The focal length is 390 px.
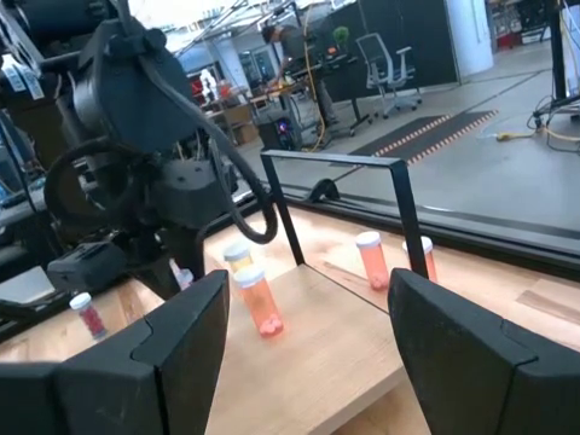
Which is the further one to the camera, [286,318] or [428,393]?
[286,318]

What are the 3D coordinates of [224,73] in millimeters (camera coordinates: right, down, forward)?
(-809, -1760, 4722)

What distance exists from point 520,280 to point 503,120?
10.496 ft

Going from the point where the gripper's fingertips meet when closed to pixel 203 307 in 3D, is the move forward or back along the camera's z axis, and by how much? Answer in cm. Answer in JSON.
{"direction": "back", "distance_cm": 3.0}

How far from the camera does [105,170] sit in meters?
0.292

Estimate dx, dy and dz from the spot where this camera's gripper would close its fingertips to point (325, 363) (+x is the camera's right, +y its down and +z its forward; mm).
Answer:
(22, 97, 203)

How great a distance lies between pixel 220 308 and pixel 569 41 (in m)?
3.312

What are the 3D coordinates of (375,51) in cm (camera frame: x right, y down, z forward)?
(95.5, -187.6, 444.2)

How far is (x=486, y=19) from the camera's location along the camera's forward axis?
4.438 m

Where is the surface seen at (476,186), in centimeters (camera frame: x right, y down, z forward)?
(111.3, -18.4, 237.5)

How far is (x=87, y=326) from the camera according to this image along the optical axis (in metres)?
0.545

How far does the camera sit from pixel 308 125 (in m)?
4.641

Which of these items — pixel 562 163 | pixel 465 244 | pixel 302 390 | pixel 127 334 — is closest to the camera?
pixel 127 334

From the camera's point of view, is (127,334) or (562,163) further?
(562,163)

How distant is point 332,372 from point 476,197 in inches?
87.37

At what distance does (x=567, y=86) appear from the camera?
8.919 feet

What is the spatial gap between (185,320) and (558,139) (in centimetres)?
308.1

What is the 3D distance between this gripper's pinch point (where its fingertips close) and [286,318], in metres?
0.286

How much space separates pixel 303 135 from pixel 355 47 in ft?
3.735

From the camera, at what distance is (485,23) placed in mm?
4425

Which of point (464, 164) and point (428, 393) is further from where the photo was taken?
point (464, 164)

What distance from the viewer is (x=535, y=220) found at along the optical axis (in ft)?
6.133

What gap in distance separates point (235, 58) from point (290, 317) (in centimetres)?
487.2

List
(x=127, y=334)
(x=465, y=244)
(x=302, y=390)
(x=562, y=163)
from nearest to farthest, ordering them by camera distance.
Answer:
1. (x=127, y=334)
2. (x=302, y=390)
3. (x=465, y=244)
4. (x=562, y=163)

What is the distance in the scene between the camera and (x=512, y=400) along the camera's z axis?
0.196ft

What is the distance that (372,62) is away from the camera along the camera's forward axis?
14.718ft

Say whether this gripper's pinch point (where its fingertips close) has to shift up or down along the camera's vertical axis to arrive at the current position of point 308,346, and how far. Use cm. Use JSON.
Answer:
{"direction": "down", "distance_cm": 9.2}
